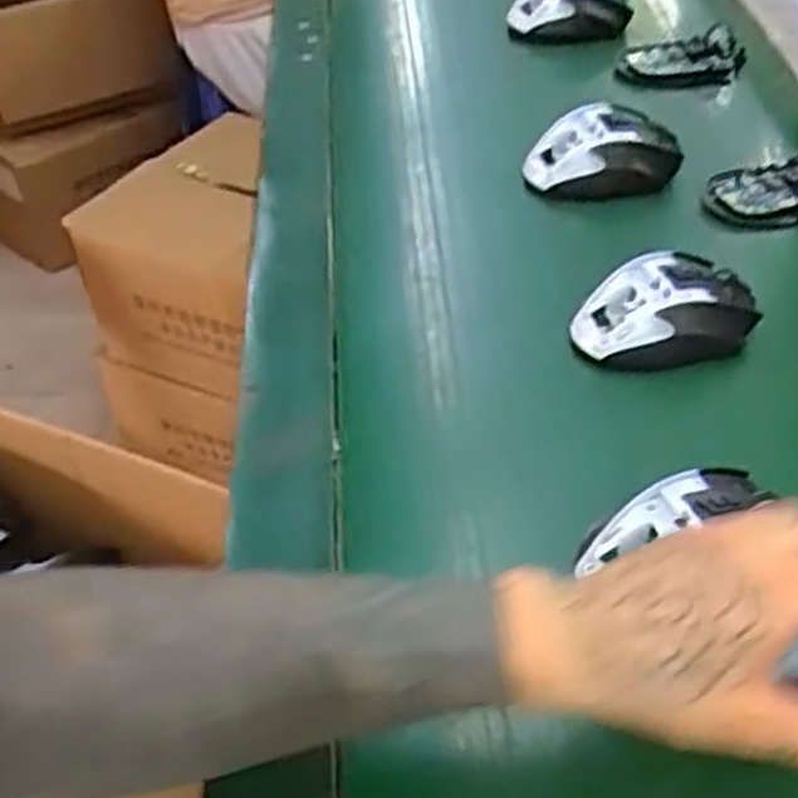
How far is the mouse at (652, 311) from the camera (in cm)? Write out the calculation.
Edges: (568, 332), (756, 300)
Physical size ≈ 11.5 cm
Apparent size = √((756 - 568)² + (332 - 300)²) = 191 px
Focal length ≈ 990 px
Depth = focal length · physical size / apparent size = 990 · 11.5 / 191 = 59.6 cm
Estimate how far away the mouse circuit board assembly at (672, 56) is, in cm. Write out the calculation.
Edges: (620, 80), (743, 47)
Physical size ≈ 11.3 cm
Apparent size = √((743 - 620)² + (80 - 47)²) = 127 px
Depth = focal length · physical size / apparent size = 990 · 11.3 / 127 = 88.1 cm
